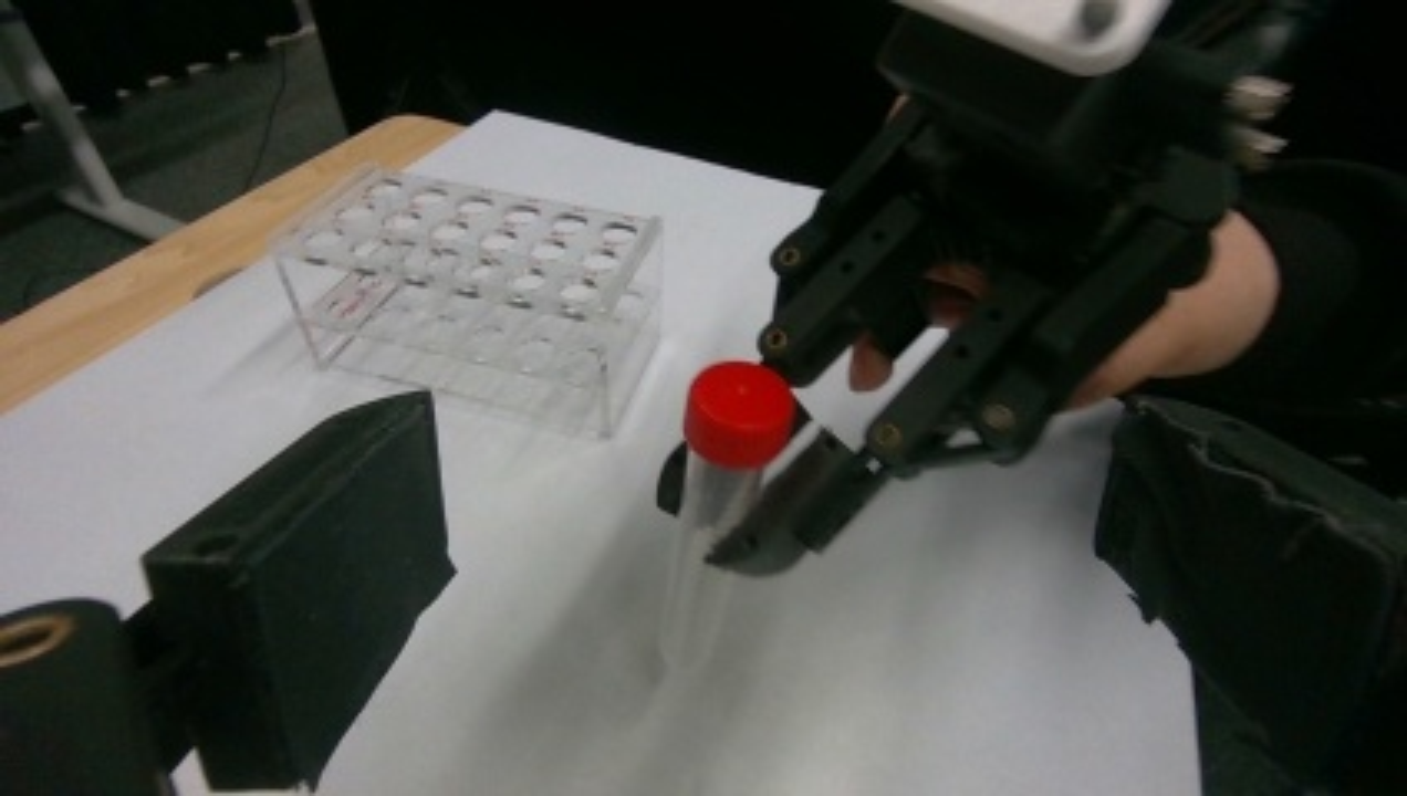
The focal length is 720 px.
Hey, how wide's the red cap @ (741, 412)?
about 2.0 cm
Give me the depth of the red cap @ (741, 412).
about 13.9 cm
